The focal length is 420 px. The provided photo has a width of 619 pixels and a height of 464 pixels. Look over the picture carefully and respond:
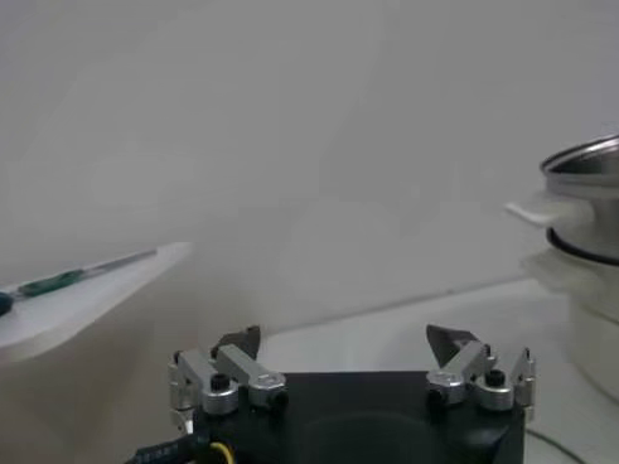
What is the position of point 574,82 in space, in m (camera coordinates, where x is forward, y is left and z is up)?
(0.613, -0.403, 0.227)

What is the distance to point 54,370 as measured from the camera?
2.506 ft

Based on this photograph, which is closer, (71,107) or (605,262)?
(605,262)

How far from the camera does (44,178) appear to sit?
0.673 meters

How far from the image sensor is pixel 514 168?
64.5 cm

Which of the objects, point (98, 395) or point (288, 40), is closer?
point (288, 40)

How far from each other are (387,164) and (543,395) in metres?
0.384

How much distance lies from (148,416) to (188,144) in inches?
20.20

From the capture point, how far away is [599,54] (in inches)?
23.72

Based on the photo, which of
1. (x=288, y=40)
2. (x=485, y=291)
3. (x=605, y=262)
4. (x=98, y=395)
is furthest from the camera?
(x=98, y=395)

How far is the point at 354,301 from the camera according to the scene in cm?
70.6

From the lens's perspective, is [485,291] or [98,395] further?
[98,395]

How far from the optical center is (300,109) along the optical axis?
0.636 m

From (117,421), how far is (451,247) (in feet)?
2.274

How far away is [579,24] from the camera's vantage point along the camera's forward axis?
0.595 meters

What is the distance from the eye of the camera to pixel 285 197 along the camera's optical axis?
667 millimetres

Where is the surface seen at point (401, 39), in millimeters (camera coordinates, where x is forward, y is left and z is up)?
(609, -137, 284)

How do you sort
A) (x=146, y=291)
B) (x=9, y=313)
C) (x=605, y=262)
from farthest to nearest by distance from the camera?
1. (x=146, y=291)
2. (x=9, y=313)
3. (x=605, y=262)

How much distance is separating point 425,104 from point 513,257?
29.3 centimetres

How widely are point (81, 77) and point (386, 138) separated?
47.4cm

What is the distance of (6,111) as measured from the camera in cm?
65.1

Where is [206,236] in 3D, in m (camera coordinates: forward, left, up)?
(0.687, 0.169, -0.007)

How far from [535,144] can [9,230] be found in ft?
2.827
